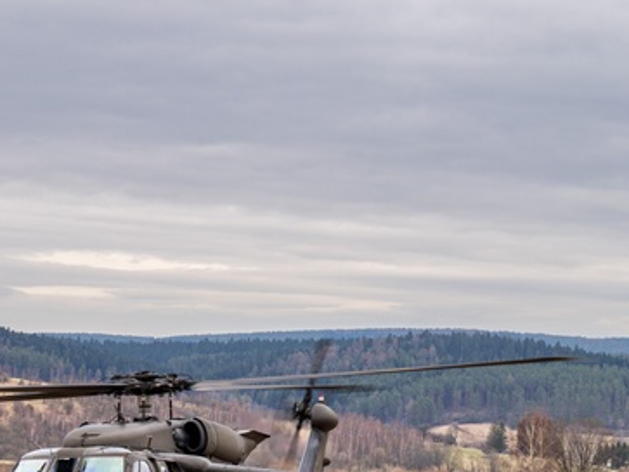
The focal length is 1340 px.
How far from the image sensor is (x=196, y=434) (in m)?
29.2

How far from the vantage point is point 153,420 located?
28762 millimetres

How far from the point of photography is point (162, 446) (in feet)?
92.8

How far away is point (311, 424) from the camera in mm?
33516

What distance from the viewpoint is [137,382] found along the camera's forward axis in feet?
91.4
